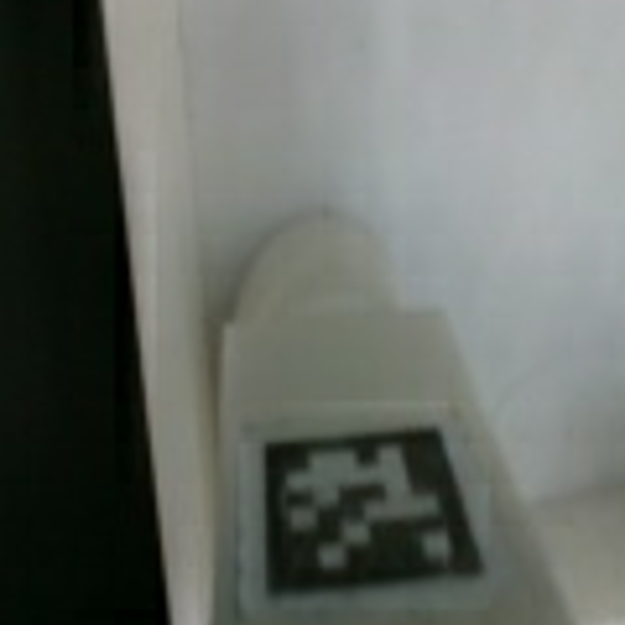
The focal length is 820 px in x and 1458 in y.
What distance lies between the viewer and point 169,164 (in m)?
0.110

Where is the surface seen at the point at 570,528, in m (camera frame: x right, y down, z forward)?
(0.046, 0.022, 0.144)

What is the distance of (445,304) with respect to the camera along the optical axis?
142 millimetres

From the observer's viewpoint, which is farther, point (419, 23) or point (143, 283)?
point (419, 23)

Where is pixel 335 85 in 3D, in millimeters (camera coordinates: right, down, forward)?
(4, -21, 135)

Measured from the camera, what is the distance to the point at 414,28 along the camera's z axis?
0.134 metres

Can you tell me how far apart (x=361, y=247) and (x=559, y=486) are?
47mm

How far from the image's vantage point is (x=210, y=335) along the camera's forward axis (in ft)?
0.460

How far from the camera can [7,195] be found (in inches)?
5.36

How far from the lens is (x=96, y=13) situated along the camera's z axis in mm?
132

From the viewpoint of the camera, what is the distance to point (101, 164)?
0.136 m

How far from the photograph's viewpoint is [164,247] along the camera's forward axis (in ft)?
0.361

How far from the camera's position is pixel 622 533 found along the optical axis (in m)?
0.141

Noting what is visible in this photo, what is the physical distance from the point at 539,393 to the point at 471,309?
16 millimetres

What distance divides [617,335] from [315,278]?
0.057m

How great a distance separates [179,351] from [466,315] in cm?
5.4

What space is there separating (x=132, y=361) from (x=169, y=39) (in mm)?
40

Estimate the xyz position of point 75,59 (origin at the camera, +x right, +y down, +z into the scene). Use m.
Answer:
(-0.038, -0.022, 0.133)

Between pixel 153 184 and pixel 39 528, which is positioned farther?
pixel 39 528

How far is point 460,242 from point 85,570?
0.074 metres

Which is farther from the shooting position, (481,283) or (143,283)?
(481,283)
